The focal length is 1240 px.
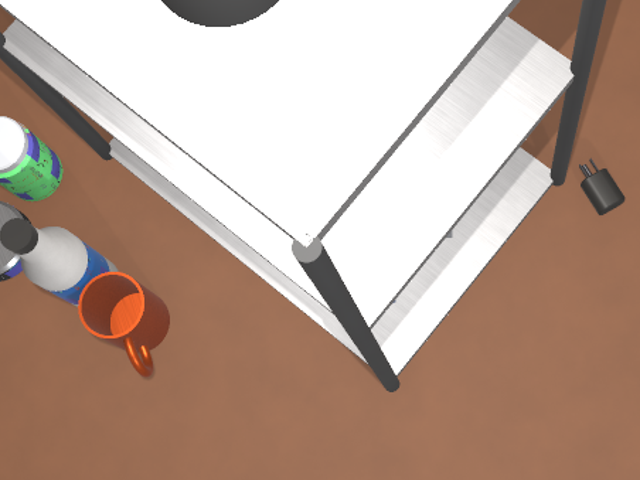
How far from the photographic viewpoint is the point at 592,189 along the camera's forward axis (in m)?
1.271

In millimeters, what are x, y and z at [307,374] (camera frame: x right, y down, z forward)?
(-12, 139, 1290)

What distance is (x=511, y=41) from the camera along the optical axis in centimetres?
100.1

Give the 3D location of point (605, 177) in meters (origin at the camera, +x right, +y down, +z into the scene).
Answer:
(0.294, -0.064, 1.271)

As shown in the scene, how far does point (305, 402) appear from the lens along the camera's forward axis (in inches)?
50.56

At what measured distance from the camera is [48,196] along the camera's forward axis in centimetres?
136.5

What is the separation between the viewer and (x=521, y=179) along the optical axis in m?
1.293

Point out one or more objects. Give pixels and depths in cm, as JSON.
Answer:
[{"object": "plug", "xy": [601, 189], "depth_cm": 126.9}, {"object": "mug", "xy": [118, 310], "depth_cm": 132.8}, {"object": "jar", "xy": [16, 159], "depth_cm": 125.9}, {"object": "bottle", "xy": [54, 258], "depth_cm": 117.4}]

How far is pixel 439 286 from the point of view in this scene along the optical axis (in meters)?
1.279

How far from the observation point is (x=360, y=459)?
4.147ft

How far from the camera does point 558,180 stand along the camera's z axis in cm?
128.0
